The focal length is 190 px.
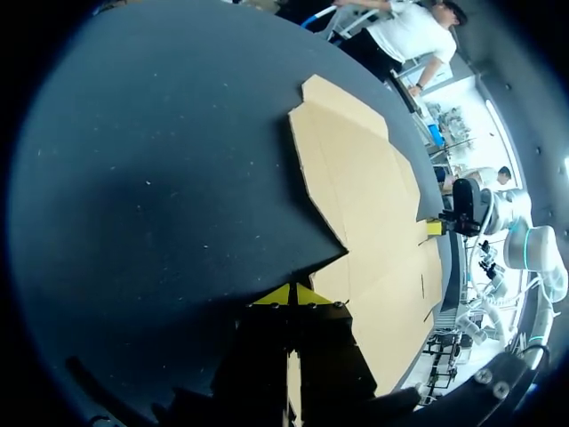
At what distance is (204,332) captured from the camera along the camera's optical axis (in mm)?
72

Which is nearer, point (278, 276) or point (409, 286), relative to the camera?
point (278, 276)

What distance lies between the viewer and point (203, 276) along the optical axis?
0.258ft

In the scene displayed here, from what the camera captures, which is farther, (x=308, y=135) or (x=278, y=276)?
(x=308, y=135)

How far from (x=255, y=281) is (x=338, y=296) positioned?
0.064m

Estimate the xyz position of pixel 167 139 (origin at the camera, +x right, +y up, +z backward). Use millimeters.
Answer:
(-68, 44, -79)

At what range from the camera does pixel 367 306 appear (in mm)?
143

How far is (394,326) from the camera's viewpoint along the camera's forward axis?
0.169 metres

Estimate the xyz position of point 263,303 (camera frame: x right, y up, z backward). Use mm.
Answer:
(-13, -39, -79)

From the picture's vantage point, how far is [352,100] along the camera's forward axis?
0.198 m

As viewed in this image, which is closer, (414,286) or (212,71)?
(212,71)

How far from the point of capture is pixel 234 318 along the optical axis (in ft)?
0.269

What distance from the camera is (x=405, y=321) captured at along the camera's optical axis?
188mm

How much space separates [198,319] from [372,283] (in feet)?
0.470

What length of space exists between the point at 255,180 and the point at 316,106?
0.366 feet

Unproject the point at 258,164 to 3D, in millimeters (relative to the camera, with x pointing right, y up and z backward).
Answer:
(-21, 34, -109)

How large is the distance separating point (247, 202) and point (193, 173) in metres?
0.034

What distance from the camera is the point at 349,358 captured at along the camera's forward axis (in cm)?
5.3

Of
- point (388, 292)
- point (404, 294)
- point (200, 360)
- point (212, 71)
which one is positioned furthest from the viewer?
point (404, 294)

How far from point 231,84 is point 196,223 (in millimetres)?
107

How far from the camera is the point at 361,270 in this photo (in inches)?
5.67

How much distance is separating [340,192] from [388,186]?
10.3 cm

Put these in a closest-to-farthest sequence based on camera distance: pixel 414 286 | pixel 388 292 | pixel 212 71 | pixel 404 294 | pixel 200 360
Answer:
1. pixel 200 360
2. pixel 212 71
3. pixel 388 292
4. pixel 404 294
5. pixel 414 286
